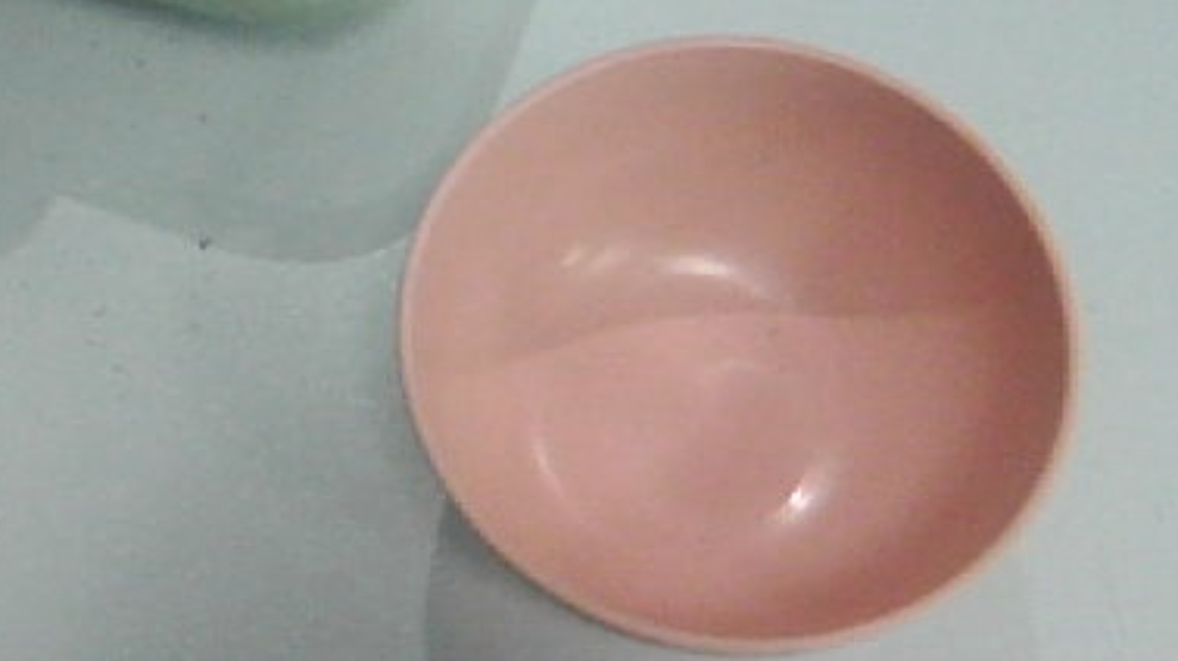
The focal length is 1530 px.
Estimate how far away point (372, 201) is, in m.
0.385
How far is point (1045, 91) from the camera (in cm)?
39.5
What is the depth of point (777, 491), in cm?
35.1
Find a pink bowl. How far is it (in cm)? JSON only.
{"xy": [737, 313], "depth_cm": 36.1}
